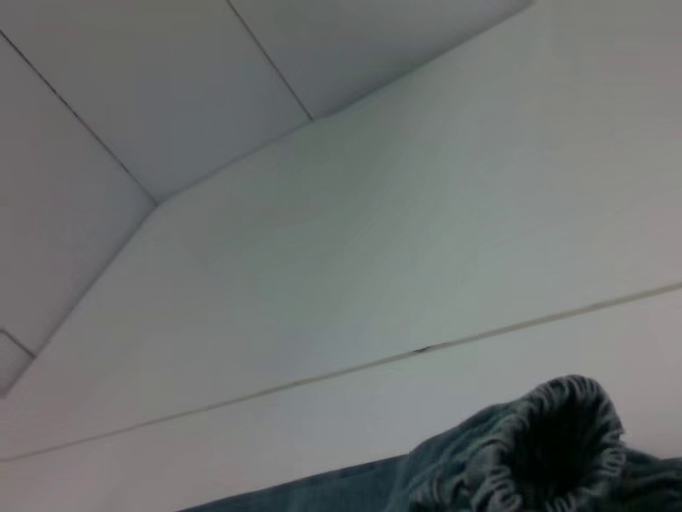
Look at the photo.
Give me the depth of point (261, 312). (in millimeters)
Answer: 639 millimeters
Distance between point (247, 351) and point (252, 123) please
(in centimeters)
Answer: 55.9 centimeters
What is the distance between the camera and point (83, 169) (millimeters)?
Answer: 1063 millimeters
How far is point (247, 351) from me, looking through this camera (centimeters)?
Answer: 59.2 centimeters
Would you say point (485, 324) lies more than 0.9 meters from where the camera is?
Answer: no
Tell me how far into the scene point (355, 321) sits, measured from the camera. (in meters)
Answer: 0.518 meters
